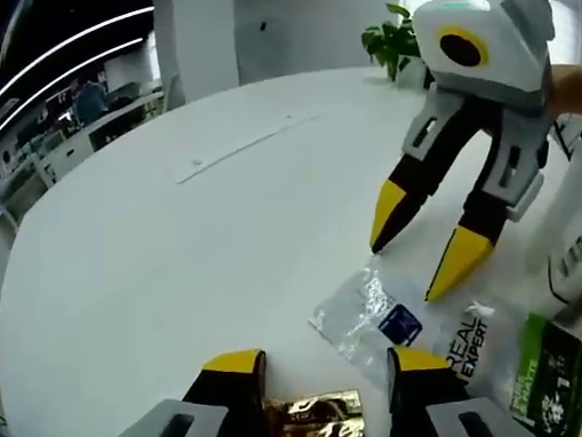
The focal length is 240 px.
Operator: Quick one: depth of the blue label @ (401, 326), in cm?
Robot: It's roughly 12.0 cm from the lens.
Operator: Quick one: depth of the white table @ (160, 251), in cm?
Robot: It's roughly 19.4 cm from the lens.
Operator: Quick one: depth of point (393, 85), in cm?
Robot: It's roughly 73.8 cm from the lens.
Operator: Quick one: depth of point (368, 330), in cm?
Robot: It's roughly 12.3 cm from the lens.
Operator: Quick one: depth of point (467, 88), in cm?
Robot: It's roughly 10.5 cm from the lens.
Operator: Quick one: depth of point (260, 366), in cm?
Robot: It's roughly 9.3 cm from the lens.
